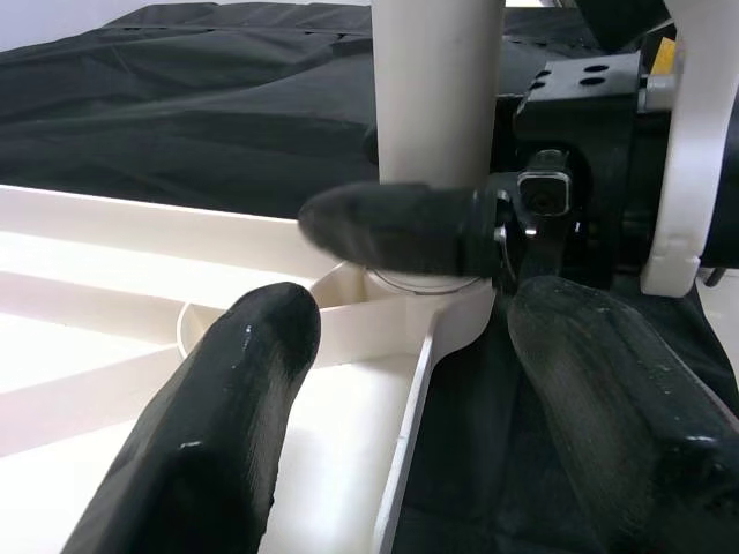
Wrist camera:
Operator: What is the depth value of the point at (x=316, y=494)?
Robot: 5.9 inches
Operator: Estimate, in the real 3D scene, the distance from the point at (x=422, y=135) to the point at (x=316, y=494).
Robot: 4.8 inches
Operator: Please report how much more distance separates the camera from the point at (x=422, y=135) than from the point at (x=677, y=177).
Robot: 1.8 inches
Operator: Is the point at (x=464, y=269) in excess of 3.8 inches from the lens? (yes/no)
Robot: yes
